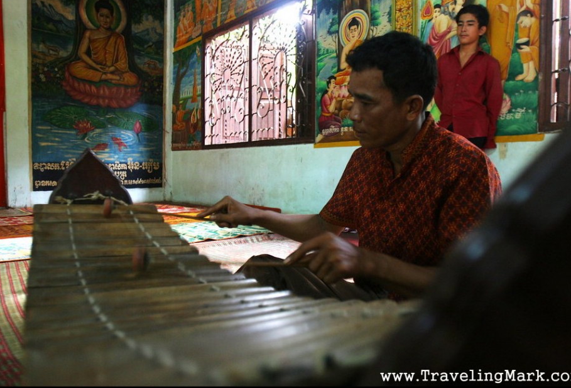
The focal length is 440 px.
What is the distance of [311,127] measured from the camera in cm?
433

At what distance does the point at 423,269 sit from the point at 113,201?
894mm

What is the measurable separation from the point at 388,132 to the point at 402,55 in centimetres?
21

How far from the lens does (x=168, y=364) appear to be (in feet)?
1.89

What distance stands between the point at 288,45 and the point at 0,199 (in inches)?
144

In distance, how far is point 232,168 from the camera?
5.34 m

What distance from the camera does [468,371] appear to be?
527mm

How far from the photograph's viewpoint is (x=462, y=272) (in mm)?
373

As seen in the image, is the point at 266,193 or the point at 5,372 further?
the point at 266,193

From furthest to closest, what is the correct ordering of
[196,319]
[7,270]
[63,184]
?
[7,270], [63,184], [196,319]

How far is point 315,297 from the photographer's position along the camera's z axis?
1274mm

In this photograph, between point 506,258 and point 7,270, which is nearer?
point 506,258

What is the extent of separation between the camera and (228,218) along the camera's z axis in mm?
1459

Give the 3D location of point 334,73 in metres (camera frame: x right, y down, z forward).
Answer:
(0.45, -1.11, 4.05)

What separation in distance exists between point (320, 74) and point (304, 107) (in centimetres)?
36

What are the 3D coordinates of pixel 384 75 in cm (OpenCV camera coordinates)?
(27, -33, 122)

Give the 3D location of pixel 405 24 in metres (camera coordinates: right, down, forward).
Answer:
(0.93, -1.31, 3.37)

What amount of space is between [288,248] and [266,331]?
2.53 metres

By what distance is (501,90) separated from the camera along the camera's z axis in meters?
2.87

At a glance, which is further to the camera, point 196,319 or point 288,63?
point 288,63

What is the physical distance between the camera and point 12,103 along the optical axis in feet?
18.0

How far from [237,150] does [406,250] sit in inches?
164

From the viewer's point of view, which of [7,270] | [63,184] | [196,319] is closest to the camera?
[196,319]
